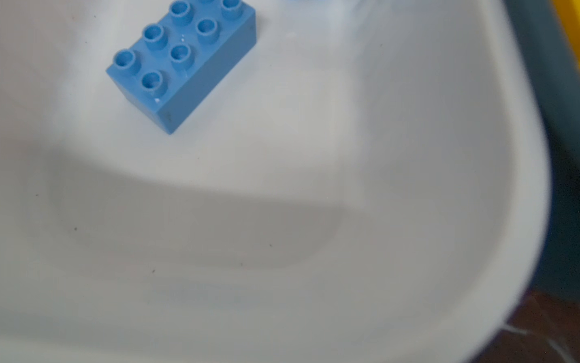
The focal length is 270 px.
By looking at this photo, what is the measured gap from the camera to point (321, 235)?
0.11 meters

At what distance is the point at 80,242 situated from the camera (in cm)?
10.1

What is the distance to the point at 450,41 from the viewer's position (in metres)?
0.07

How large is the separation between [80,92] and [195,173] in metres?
0.07

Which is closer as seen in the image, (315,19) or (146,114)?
(146,114)

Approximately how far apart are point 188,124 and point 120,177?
0.04 meters

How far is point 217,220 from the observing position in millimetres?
110

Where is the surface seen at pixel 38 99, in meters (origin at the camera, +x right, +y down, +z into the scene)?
(-0.109, -0.033, 0.102)

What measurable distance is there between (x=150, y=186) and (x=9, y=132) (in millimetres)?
56

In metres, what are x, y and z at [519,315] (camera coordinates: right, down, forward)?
(0.079, 0.043, 0.113)

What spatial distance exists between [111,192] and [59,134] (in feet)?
0.12

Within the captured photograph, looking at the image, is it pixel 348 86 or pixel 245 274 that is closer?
pixel 245 274

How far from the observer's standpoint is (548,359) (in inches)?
4.33

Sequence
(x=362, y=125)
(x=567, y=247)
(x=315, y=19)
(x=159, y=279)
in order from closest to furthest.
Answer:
(x=567, y=247) → (x=159, y=279) → (x=362, y=125) → (x=315, y=19)

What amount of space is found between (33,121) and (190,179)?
7.1 centimetres

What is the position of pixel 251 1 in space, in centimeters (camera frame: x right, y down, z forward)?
(-2.2, -9.4, 14.4)

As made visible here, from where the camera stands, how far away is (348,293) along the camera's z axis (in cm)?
8.0

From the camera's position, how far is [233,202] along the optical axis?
0.372 ft

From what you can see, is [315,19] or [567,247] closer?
[567,247]

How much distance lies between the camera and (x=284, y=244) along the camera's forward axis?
0.354 feet

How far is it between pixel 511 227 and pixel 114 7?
0.18m

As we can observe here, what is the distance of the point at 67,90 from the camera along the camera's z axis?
114 millimetres

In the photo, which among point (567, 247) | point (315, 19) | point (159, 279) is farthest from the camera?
point (315, 19)
